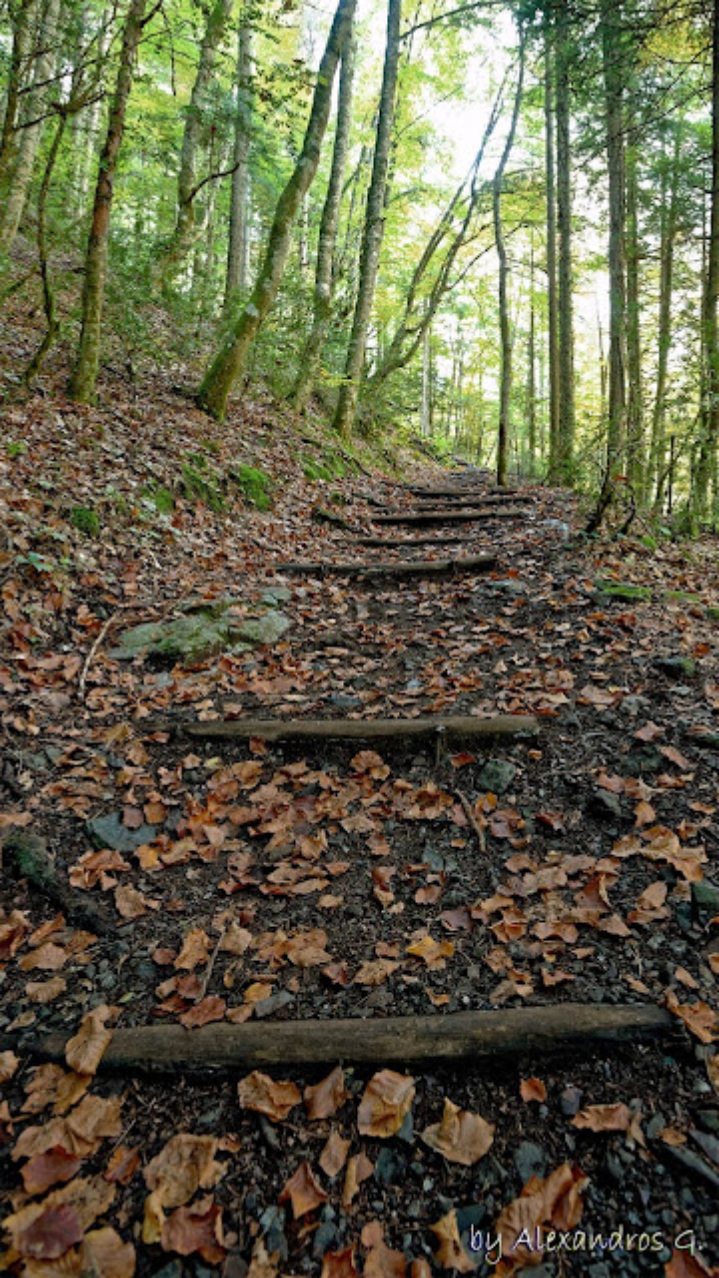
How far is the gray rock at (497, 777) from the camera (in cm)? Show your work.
Edges: (477, 776), (515, 776)
True size ~ 19.9 cm
Size in pixels = 515 - 477 = 38 px
Focal length ~ 630 px
Depth = focal length * true size / size in pixels = 630 * 19.9 / 38 = 329.9 cm
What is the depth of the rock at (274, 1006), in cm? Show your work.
Edges: (253, 1017), (293, 993)
True size ~ 16.2 cm
Size in pixels = sqrt((293 - 253)**2 + (1017 - 993)**2) = 47 px
Depth = focal length * true size / size in pixels = 630 * 16.2 / 47 = 217.1 cm
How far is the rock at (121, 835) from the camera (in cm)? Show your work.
Edges: (87, 824), (151, 842)
True size ~ 32.3 cm
Size in pixels = sqrt((151 - 87)**2 + (842 - 824)**2) = 66 px
Depth = focal length * true size / size in pixels = 630 * 32.3 / 66 = 308.3 cm
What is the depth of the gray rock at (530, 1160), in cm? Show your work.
Edges: (524, 1141), (524, 1185)
True size ~ 12.3 cm
Size in pixels = 1185 - 1141 = 44 px
Depth = focal length * true size / size in pixels = 630 * 12.3 / 44 = 176.1 cm
